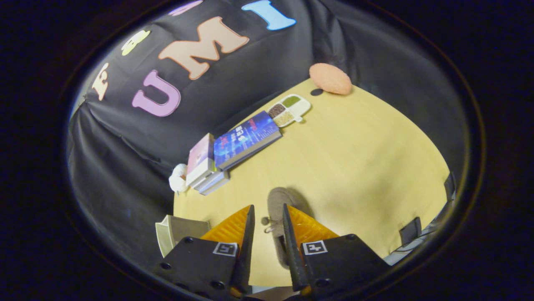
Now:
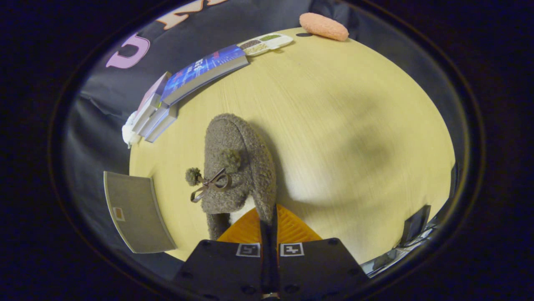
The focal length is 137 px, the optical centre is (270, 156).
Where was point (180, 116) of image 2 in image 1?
[232, 178]
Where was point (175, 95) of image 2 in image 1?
[228, 162]
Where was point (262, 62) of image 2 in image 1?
[291, 133]
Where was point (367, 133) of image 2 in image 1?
[368, 187]
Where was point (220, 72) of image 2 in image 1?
[262, 145]
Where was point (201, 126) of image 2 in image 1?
[256, 189]
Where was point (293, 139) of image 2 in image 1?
[322, 198]
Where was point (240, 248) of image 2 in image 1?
on the gripper
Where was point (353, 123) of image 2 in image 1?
[358, 182]
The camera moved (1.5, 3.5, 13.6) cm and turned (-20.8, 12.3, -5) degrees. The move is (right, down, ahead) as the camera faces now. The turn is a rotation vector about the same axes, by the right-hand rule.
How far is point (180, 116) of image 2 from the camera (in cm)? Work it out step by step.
In image 1: (232, 178)
Lens distortion: too large to triangulate
Depth ≈ 31.7 cm
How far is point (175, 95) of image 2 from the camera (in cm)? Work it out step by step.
In image 1: (228, 162)
Lens distortion: too large to triangulate
Depth ≈ 27.4 cm
